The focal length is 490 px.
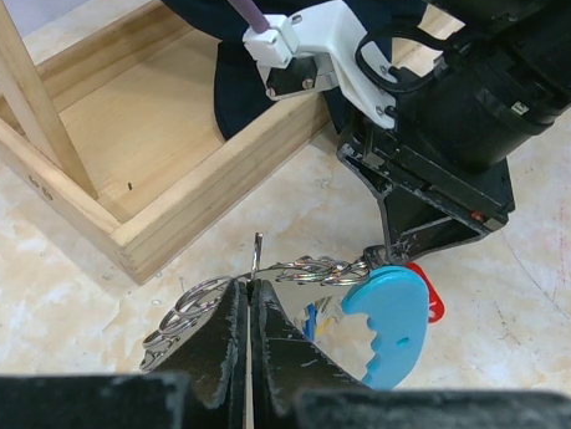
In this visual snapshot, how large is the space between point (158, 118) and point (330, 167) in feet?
0.566

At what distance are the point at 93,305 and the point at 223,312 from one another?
0.863 feet

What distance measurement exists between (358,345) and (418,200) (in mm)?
102

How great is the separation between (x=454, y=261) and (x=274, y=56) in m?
0.208

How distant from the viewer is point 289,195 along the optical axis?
0.402 meters

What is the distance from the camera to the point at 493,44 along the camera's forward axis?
0.217 metres

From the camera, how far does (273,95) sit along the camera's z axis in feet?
0.838

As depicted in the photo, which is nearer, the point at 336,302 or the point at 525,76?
the point at 336,302

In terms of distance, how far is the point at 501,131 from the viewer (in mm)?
234

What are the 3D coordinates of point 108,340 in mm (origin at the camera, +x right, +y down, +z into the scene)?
(-122, 87, 326)

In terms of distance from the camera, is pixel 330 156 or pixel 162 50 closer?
pixel 330 156

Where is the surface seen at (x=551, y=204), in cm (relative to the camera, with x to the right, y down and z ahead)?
(20.5, -0.7, 38.9)

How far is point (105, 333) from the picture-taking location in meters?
0.329

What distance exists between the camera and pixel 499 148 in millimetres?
243

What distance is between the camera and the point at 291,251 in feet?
1.206

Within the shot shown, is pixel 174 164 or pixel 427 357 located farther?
pixel 174 164

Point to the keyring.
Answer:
[324,269]

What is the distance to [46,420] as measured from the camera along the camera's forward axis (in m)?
0.032
